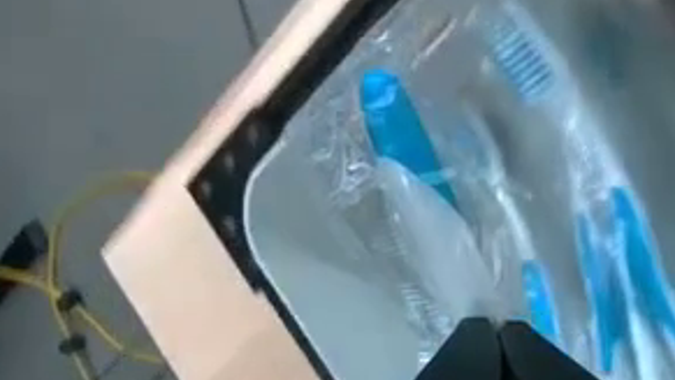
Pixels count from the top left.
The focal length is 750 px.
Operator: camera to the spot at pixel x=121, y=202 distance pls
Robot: Roughly 1.829 m.
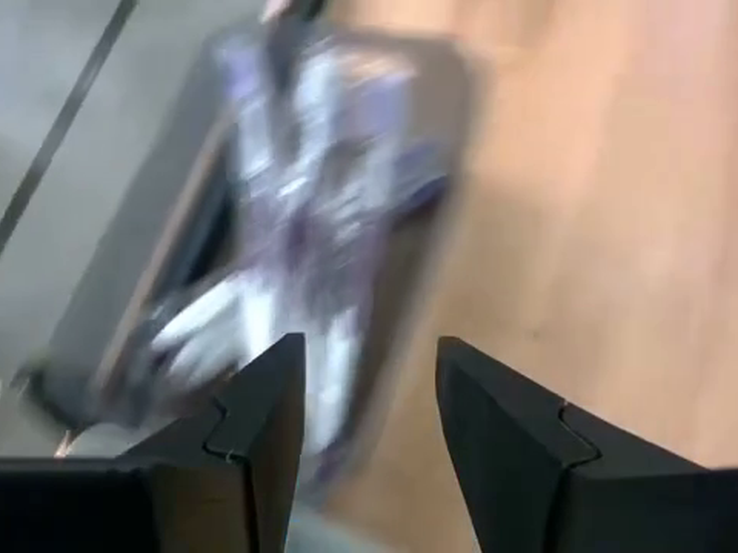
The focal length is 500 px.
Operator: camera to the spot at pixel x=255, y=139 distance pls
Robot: Roughly 0.227 m.
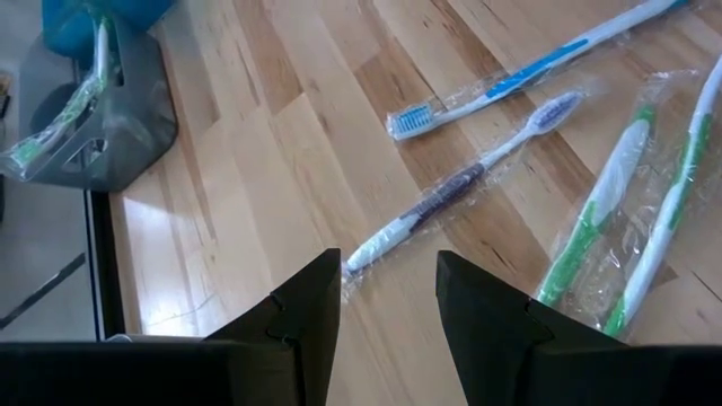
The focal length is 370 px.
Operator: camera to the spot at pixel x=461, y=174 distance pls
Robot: Roughly 0.233 m.
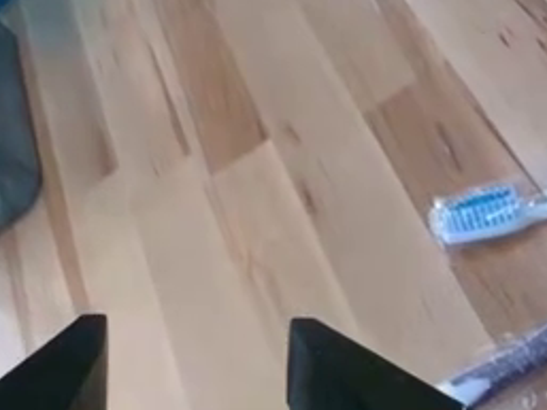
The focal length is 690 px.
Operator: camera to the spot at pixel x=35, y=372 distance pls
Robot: Roughly 0.078 m.
